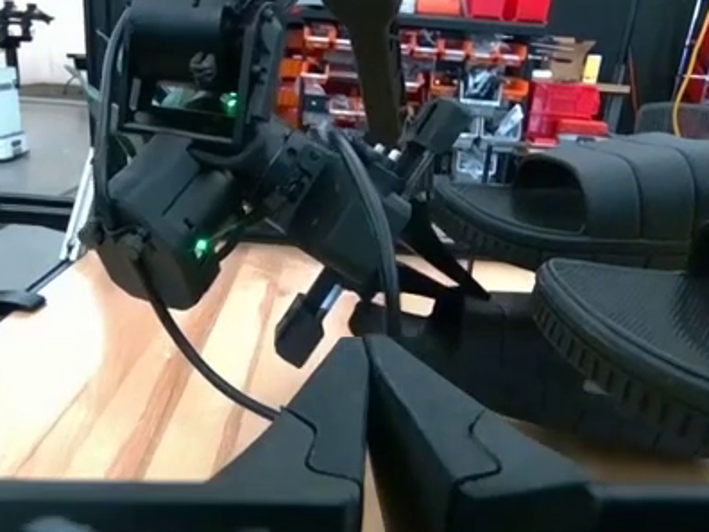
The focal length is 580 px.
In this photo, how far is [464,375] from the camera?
362 mm

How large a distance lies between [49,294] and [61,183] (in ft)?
9.455

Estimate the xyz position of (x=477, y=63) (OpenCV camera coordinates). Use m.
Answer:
(0.423, -0.709, 2.061)

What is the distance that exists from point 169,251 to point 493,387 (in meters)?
0.216

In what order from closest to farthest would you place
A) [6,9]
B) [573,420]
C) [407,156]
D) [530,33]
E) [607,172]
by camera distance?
[607,172]
[407,156]
[573,420]
[530,33]
[6,9]

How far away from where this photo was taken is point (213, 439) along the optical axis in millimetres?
368

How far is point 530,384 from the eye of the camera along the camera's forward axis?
1.211 ft

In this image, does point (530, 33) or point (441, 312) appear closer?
point (441, 312)

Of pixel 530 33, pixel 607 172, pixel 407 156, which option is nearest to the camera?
pixel 607 172

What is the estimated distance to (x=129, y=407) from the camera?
0.387 m

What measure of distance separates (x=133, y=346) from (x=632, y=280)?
1.250ft

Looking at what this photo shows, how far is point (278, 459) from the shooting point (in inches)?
2.38

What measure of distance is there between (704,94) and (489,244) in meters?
4.076

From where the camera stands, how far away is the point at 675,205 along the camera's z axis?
0.261 m

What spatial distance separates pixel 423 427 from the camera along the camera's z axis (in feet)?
0.230

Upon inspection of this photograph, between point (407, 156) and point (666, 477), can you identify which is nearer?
point (407, 156)

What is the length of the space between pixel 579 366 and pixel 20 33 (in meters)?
4.059

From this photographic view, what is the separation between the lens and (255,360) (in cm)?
46.2

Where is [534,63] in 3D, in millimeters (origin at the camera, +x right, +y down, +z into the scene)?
(644, -733, 2145)

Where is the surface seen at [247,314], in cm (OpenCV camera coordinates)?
(-10.1, 4.5, 53.8)

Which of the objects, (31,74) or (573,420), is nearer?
(573,420)

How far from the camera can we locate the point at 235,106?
0.280 m

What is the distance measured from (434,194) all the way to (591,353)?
0.499 feet
